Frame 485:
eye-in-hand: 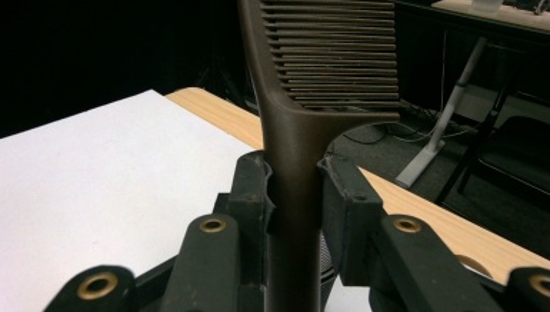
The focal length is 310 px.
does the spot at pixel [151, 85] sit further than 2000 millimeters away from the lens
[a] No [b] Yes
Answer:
a
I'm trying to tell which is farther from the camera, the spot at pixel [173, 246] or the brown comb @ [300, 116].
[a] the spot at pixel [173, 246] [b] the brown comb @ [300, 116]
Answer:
a
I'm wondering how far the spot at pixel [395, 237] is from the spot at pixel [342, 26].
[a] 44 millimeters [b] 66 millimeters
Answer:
b
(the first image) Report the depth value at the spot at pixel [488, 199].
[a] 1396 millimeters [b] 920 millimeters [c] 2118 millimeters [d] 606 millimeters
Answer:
a
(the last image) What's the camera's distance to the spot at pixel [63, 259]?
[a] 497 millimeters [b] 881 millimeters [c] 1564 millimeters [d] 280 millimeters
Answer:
d
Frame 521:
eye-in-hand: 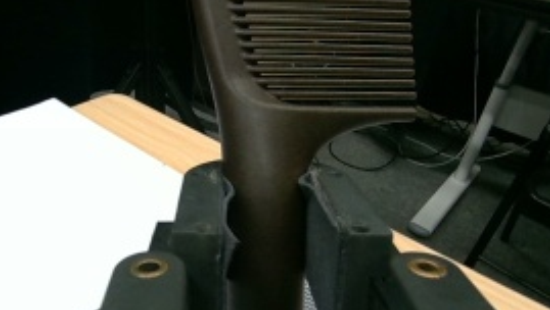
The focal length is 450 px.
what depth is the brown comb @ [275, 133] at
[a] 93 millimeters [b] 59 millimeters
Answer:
a
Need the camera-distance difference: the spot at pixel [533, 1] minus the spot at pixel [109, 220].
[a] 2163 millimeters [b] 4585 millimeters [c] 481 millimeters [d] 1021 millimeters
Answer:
c
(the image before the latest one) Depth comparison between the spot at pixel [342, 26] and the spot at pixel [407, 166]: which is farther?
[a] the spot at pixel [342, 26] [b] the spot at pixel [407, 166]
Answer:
b
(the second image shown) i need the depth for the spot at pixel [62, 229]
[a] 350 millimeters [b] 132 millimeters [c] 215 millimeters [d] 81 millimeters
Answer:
a
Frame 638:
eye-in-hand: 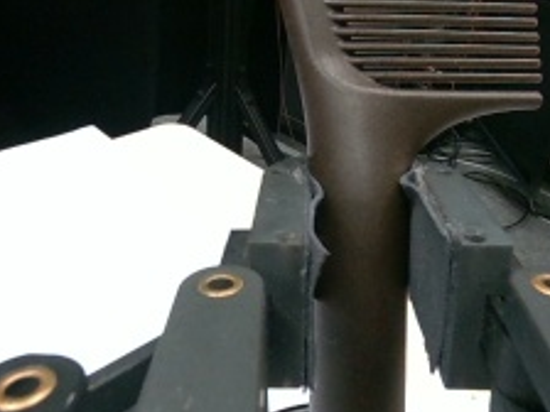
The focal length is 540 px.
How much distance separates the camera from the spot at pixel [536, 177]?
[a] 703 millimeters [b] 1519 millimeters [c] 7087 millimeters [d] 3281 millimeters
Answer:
b
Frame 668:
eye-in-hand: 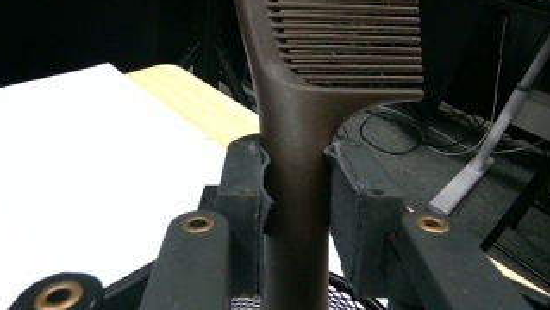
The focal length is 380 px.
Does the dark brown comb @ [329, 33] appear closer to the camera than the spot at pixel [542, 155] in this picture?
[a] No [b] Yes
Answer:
b
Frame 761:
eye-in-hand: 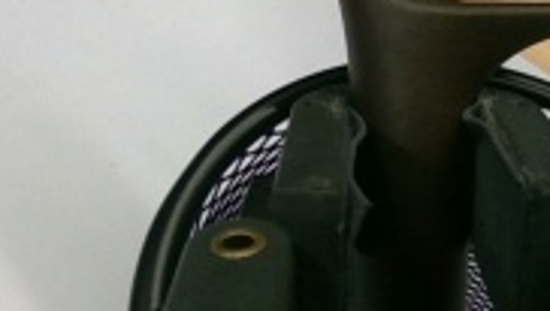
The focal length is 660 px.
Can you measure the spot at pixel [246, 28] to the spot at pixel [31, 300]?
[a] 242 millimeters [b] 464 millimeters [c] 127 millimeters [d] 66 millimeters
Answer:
c
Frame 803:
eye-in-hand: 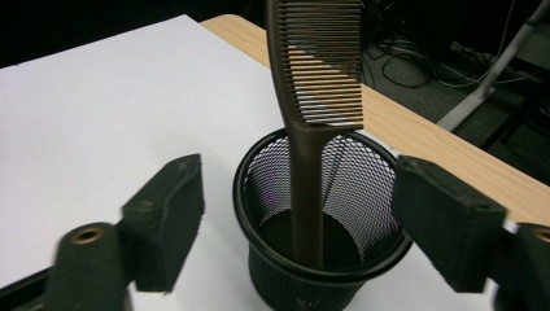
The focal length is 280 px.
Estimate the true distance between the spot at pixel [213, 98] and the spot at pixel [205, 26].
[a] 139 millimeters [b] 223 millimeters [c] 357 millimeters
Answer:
b
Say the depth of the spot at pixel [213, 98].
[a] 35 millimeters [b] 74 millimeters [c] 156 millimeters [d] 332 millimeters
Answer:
d
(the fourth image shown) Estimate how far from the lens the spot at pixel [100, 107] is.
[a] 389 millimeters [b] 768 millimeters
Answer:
a
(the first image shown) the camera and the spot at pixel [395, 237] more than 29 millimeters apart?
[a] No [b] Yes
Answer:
b
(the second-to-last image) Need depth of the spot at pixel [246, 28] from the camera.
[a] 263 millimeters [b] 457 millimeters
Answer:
a
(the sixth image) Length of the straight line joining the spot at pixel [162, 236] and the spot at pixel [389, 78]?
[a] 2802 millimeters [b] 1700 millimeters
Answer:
b
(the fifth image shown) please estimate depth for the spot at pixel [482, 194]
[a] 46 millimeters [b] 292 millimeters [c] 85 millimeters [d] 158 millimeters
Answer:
c
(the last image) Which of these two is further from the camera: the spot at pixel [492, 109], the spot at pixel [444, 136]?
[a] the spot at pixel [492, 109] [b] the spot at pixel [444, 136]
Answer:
a
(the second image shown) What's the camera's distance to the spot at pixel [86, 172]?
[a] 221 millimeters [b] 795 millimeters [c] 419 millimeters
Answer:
c
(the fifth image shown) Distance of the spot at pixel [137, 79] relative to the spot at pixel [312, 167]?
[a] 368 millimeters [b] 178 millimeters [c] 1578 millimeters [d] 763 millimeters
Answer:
b
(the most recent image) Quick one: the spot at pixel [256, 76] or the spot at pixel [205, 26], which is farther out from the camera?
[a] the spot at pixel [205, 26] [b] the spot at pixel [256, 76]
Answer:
a
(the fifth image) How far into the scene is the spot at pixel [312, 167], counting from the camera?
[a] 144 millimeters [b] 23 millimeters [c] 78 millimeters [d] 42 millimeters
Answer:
c
